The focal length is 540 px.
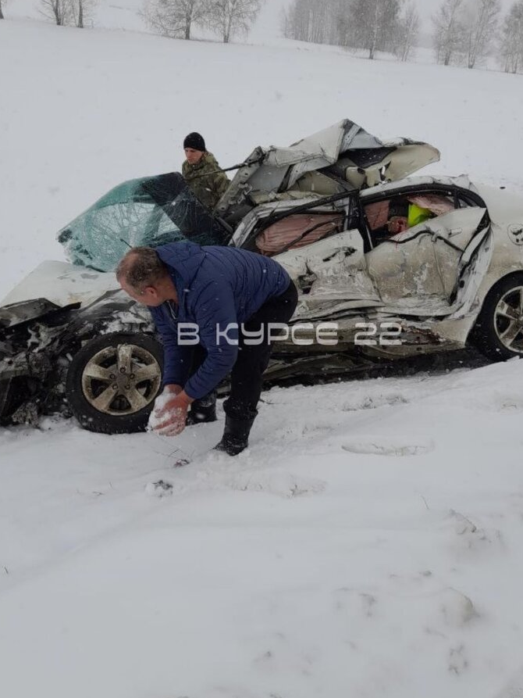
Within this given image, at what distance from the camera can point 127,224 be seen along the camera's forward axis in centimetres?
459

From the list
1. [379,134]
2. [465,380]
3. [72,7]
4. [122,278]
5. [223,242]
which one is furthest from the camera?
[72,7]

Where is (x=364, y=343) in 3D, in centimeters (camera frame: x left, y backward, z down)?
(-76, -393, -4)

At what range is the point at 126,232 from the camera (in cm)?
457

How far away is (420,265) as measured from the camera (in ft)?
13.2

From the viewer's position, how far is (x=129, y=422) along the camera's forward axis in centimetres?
364

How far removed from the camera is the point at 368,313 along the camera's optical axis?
3.91 metres

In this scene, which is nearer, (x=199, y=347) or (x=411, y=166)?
(x=199, y=347)

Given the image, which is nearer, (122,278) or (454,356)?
(122,278)

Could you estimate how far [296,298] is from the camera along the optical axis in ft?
10.1

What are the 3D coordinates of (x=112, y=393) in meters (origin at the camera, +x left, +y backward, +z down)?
(0.97, -3.62, 0.29)

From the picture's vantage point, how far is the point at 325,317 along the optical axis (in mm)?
3888

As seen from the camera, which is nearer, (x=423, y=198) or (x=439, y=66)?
(x=423, y=198)

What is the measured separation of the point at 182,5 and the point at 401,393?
33402 mm

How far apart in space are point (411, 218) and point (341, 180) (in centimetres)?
74

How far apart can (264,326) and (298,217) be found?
1.59 meters

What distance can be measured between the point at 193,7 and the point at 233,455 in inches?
1335

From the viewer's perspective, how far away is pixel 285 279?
3015 millimetres

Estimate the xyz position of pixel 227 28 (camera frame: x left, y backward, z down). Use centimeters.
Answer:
(207, -3261, -1950)

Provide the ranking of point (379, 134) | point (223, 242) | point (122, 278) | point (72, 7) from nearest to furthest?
point (122, 278) < point (223, 242) < point (379, 134) < point (72, 7)

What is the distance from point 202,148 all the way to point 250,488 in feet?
14.1

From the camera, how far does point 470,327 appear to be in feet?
12.8

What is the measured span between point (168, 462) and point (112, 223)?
2.33m
